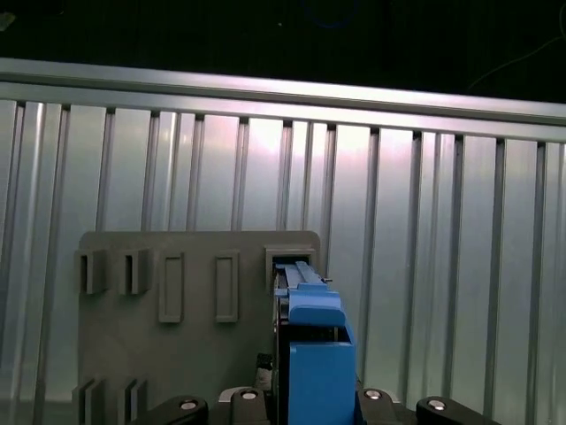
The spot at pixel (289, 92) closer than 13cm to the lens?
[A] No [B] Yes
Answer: A
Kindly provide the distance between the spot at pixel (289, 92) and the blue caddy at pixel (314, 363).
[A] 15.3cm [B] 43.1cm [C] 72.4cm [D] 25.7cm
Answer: D
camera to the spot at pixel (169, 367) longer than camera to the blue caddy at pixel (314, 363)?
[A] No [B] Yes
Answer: B
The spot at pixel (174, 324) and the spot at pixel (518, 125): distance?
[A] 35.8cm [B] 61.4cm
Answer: A
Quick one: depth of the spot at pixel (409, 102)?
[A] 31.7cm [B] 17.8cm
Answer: A
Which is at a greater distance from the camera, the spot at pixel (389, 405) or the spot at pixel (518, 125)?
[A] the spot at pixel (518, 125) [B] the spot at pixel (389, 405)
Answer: A
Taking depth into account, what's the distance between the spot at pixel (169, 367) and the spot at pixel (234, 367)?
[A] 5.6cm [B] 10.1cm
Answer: A
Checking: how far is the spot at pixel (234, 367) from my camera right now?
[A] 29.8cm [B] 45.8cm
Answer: A
